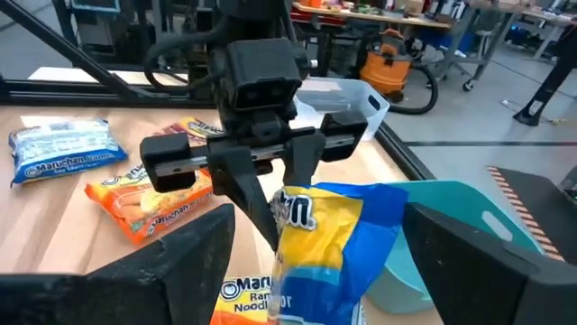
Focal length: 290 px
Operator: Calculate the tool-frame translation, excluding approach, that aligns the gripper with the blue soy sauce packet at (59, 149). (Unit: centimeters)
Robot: left by 33.3, then down by 6.7
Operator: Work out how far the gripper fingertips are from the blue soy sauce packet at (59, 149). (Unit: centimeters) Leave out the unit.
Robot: 44.6
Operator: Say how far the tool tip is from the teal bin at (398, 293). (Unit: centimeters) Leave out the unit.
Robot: 23.0
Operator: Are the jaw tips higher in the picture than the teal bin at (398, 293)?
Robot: yes
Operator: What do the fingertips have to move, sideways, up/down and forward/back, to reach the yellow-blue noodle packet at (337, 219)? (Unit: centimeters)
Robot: right by 0.7, then down by 0.1, then back by 0.3
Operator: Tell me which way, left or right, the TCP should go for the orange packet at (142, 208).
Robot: left
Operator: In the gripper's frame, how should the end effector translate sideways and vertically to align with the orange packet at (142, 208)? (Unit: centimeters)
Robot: left by 18.5, then down by 11.5
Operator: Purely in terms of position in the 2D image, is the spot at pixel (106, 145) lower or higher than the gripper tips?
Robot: higher
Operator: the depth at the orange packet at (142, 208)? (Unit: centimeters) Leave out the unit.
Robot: 34.4
